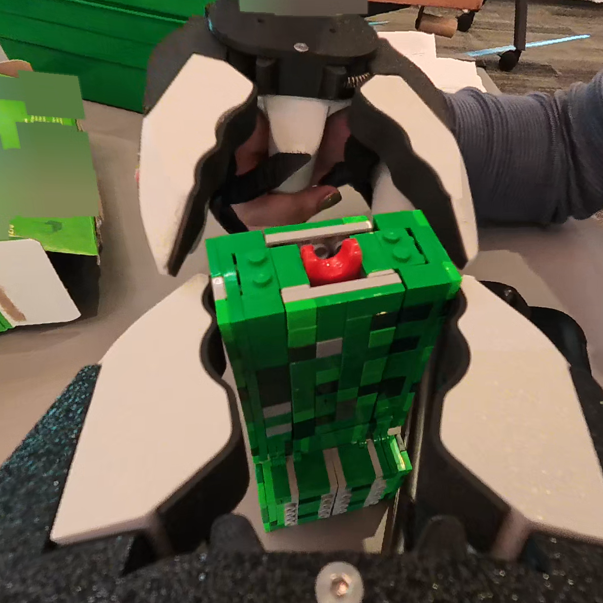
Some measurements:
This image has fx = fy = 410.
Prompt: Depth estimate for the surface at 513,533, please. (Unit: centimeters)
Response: 6 cm.

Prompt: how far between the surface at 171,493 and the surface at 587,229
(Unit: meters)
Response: 0.42 m.

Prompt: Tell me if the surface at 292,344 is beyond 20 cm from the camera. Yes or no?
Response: No.

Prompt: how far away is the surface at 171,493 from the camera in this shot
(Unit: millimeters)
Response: 65 mm.

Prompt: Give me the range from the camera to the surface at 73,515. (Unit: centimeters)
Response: 6 cm.

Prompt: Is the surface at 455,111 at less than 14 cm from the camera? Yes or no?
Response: No.

